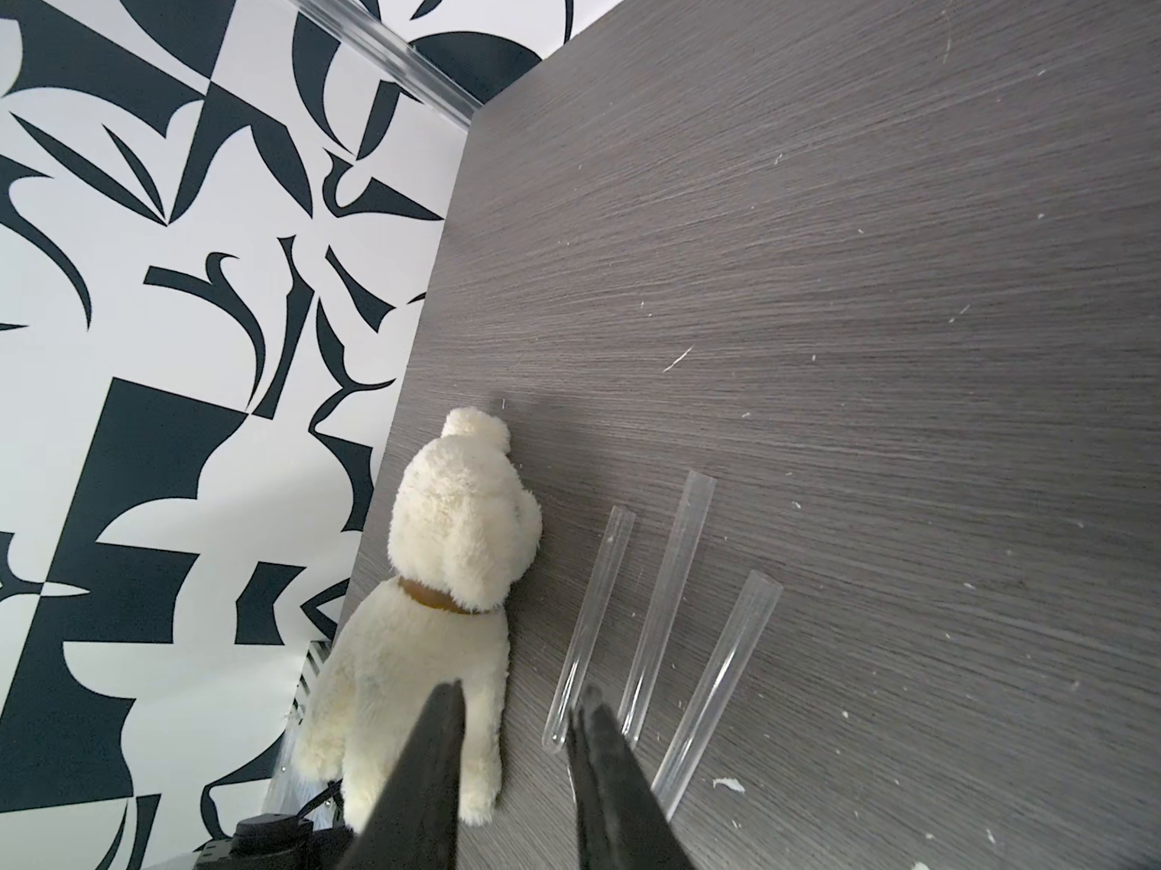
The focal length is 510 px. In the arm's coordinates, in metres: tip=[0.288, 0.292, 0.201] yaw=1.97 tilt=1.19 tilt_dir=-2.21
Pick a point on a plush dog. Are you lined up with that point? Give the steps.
Plush dog: at (424, 632)
Spot straight below the gripper: (537, 709)
Error right in the image ~ -0.240 m
Error up in the image ~ 0.035 m
Image right, in the arm's axes = (cos(yaw), sin(yaw)) = (cos(1.97), sin(1.97)) = (-0.389, 0.921)
Image up, in the arm's axes = (-sin(yaw), cos(yaw)) = (-0.921, -0.389)
Move = error right * image right + error up * image up = -0.240 * (-0.389, 0.921) + 0.035 * (-0.921, -0.389) = (0.061, -0.235) m
New position = tip + move = (0.288, 0.292) + (0.061, -0.235) = (0.349, 0.057) m
Distance to move = sqrt(0.061**2 + (-0.235)**2) = 0.243 m
Lined up (within 0.02 m)? 0.243 >= 0.02, so no
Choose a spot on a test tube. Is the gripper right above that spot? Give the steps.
Test tube: at (617, 531)
Spot straight below the gripper: (537, 709)
Error right in the image ~ -0.145 m, ignoring height (the point only appears right of the landing spot because of the viewpoint)
Error up in the image ~ 0.093 m
Image right, in the arm's axes = (cos(yaw), sin(yaw)) = (cos(1.97), sin(1.97)) = (-0.389, 0.921)
Image up, in the arm's axes = (-sin(yaw), cos(yaw)) = (-0.921, -0.389)
Move = error right * image right + error up * image up = -0.145 * (-0.389, 0.921) + 0.093 * (-0.921, -0.389) = (-0.029, -0.170) m
New position = tip + move = (0.288, 0.292) + (-0.029, -0.170) = (0.259, 0.122) m
Distance to move = sqrt((-0.029)**2 + (-0.170)**2) = 0.172 m
Lined up (within 0.02 m)? 0.172 >= 0.02, so no
